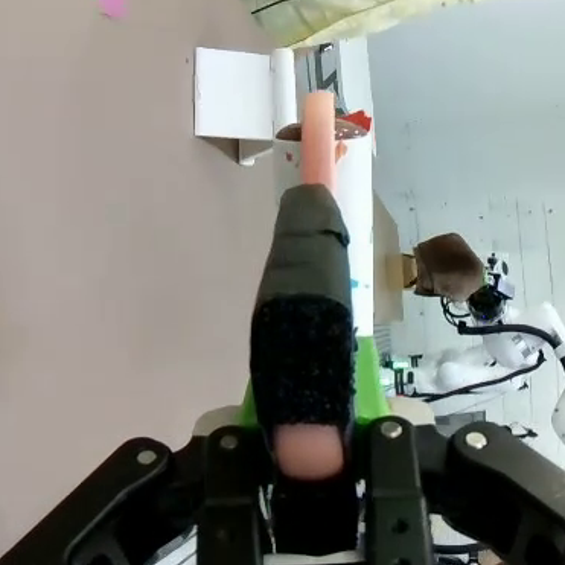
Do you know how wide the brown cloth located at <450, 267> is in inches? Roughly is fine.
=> 5
